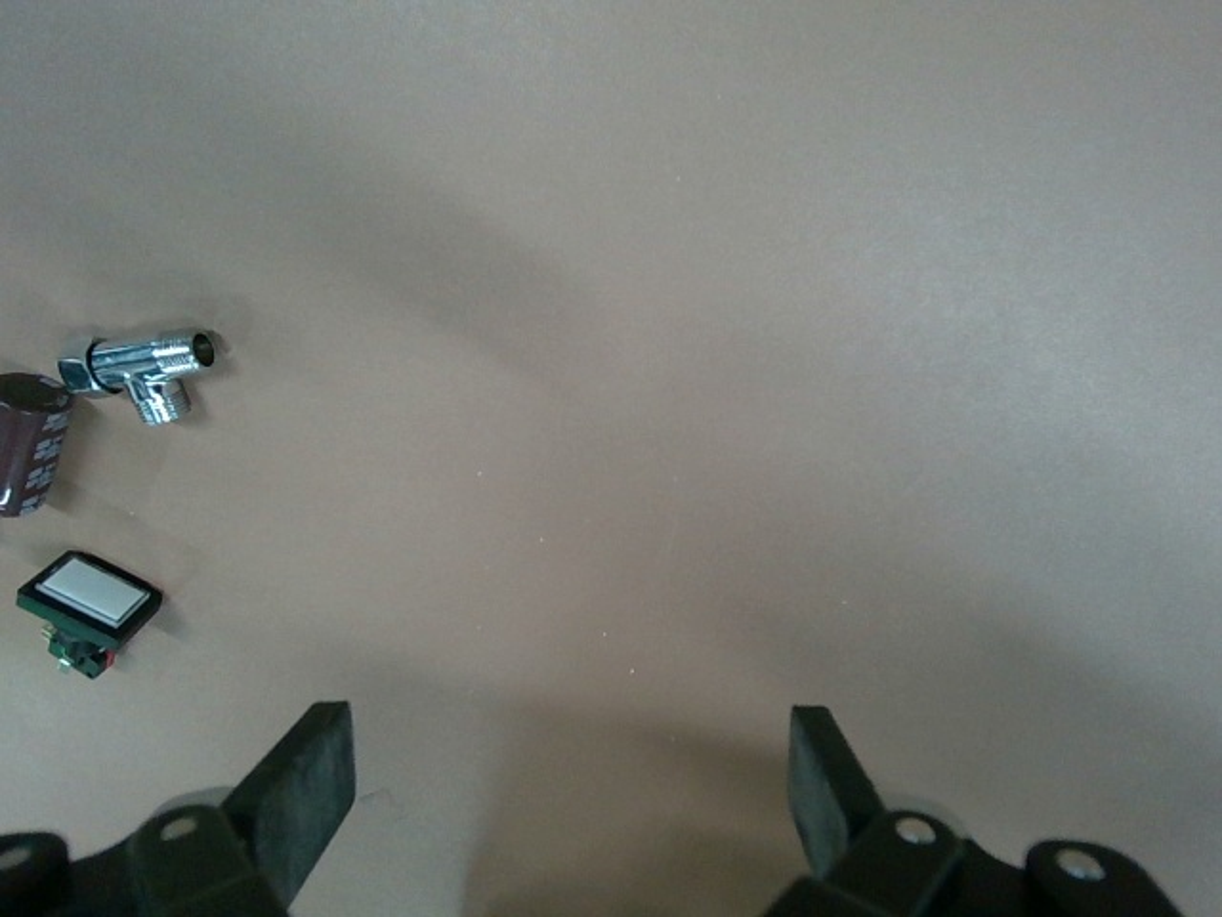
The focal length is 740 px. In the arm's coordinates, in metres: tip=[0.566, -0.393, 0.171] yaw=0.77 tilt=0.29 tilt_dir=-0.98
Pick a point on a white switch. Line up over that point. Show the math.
White switch: at (86, 597)
Spot straight below the gripper: (613, 461)
Gap right in the image ≈ -0.251 m
Gap up in the image ≈ -0.064 m
Image right, in the arm's axes = (cos(yaw), sin(yaw)) = (cos(0.77), sin(0.77)) = (0.718, 0.696)
Image up, in the arm's axes = (-sin(yaw), cos(yaw)) = (-0.696, 0.718)
Move = gap right × image right + gap up × image up = -0.251 × (0.718, 0.696) + (-0.064) × (-0.696, 0.718) = (-0.136, -0.221) m
Target = tip + move = (0.566, -0.393) + (-0.136, -0.221) = (0.430, -0.614) m
Distance to move = √((-0.136)² + (-0.221)²) = 0.259 m
Lined up already (within 0.02 m)? 0.259 ≥ 0.02, so no
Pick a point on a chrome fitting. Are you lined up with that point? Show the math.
Chrome fitting: at (144, 365)
Spot straight below the gripper: (613, 461)
Gap right in the image ≈ -0.194 m
Gap up in the image ≈ 0.049 m
Image right, in the arm's axes = (cos(yaw), sin(yaw)) = (cos(0.77), sin(0.77)) = (0.718, 0.696)
Image up, in the arm's axes = (-sin(yaw), cos(yaw)) = (-0.696, 0.718)
Move = gap right × image right + gap up × image up = -0.194 × (0.718, 0.696) + 0.049 × (-0.696, 0.718) = (-0.173, -0.100) m
Target = tip + move = (0.566, -0.393) + (-0.173, -0.100) = (0.393, -0.493) m
Distance to move = √((-0.173)² + (-0.100)²) = 0.200 m
Lined up (within 0.02 m)? 0.200 ≥ 0.02, so no
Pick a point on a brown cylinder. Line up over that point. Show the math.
Brown cylinder: at (29, 446)
Spot straight below the gripper: (613, 461)
Gap right in the image ≈ -0.255 m
Gap up in the image ≈ 0.013 m
Image right, in the arm's axes = (cos(yaw), sin(yaw)) = (cos(0.77), sin(0.77)) = (0.718, 0.696)
Image up, in the arm's axes = (-sin(yaw), cos(yaw)) = (-0.696, 0.718)
Move = gap right × image right + gap up × image up = -0.255 × (0.718, 0.696) + 0.013 × (-0.696, 0.718) = (-0.192, -0.168) m
Target = tip + move = (0.566, -0.393) + (-0.192, -0.168) = (0.374, -0.561) m
Distance to move = √((-0.192)² + (-0.168)²) = 0.255 m
Lined up already (within 0.02 m)? 0.255 ≥ 0.02, so no
